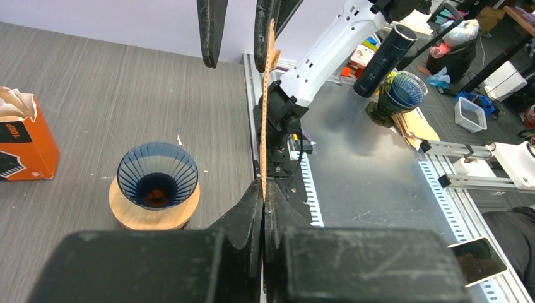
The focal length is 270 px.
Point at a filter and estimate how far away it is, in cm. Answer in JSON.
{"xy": [156, 170], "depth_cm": 39.0}
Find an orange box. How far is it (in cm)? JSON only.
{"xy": [28, 148], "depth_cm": 37.8}
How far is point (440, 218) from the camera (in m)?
0.64
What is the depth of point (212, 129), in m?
0.60
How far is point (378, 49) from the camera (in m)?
0.74
